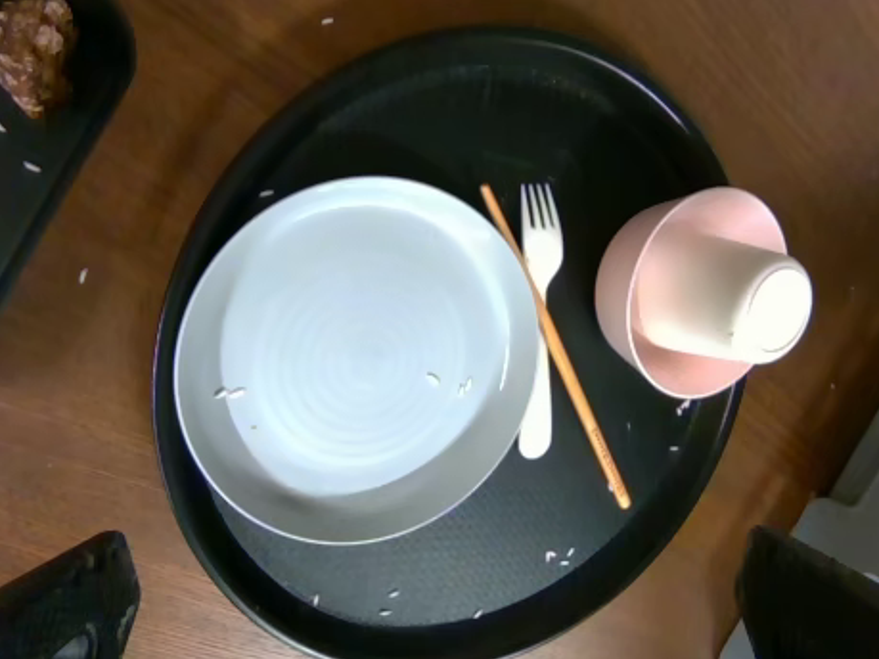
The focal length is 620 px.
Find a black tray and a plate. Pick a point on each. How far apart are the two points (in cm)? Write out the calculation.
Black tray: pixel (502, 108), depth: about 32.5 cm
Plate: pixel (357, 347), depth: about 32.2 cm
Difference in the image plane: about 14.6 cm
Depth difference = 32.5 - 32.2 = 0.3 cm
Straight-line distance = sqrt(difference in the image plane^2 + depth difference^2) = sqrt(14.6^2 + 0.3^2) = 14.6 cm
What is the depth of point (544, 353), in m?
0.362
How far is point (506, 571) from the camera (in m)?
0.400
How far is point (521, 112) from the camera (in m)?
0.330
